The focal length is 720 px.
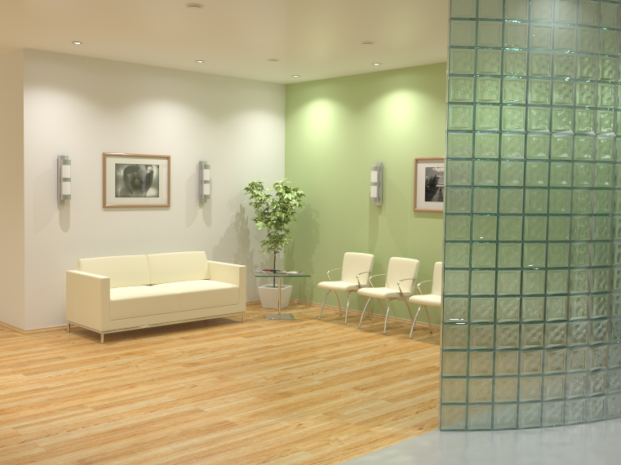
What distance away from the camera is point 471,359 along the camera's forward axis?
5.35 meters

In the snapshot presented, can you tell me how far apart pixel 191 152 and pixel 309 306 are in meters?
2.87

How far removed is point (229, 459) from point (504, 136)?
2964 millimetres

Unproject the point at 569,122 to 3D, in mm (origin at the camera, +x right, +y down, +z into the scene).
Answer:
(1913, -813, 5403)

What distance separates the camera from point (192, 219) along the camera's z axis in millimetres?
10052

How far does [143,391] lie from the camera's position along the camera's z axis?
245 inches

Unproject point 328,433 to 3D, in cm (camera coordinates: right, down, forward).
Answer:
(13, 146, 527)

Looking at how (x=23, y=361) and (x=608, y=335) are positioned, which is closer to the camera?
(x=608, y=335)

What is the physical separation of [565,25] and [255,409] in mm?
3757

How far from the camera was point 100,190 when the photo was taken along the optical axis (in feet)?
29.7

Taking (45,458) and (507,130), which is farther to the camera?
(507,130)

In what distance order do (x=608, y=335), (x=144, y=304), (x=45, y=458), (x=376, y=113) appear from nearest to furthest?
(x=45, y=458) → (x=608, y=335) → (x=144, y=304) → (x=376, y=113)

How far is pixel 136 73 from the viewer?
932 centimetres

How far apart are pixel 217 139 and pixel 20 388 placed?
4.99 meters

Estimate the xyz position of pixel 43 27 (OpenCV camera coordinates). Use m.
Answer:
(-2.68, -2.06, 7.18)

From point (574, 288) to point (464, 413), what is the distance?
1.25 meters

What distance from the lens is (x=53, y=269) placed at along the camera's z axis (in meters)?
8.68

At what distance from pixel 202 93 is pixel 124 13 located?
11.5ft

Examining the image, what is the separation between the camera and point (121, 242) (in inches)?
366

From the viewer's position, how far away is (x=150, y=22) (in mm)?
6928

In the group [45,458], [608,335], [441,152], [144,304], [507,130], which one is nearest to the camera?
[45,458]

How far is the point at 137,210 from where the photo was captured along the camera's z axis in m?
9.44

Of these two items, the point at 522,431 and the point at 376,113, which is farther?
the point at 376,113
